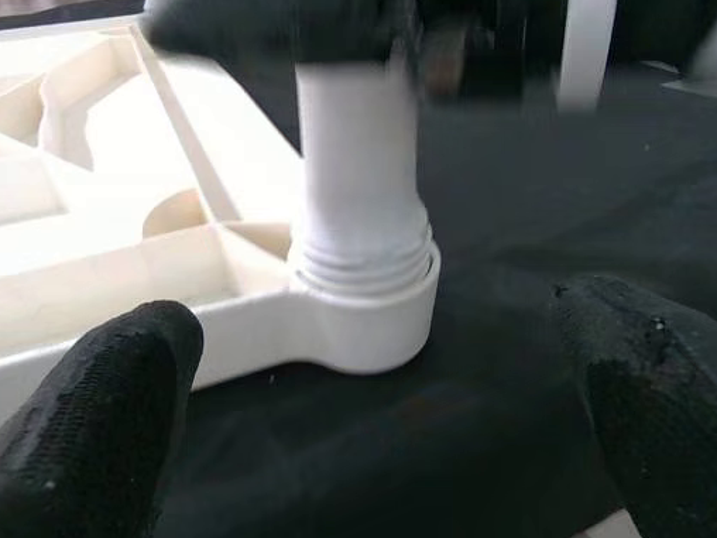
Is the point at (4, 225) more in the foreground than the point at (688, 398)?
no
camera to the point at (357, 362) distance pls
20.2 centimeters
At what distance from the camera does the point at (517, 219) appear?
29.5 centimeters
